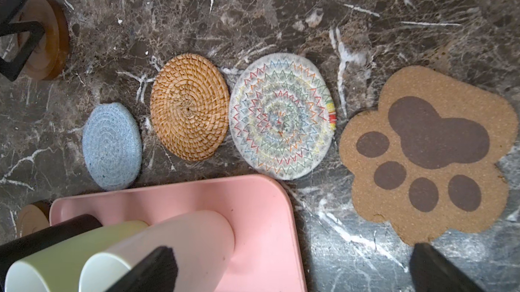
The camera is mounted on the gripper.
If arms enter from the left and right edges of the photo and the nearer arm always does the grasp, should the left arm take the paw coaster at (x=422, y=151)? no
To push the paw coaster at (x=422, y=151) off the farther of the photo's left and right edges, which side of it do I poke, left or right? right
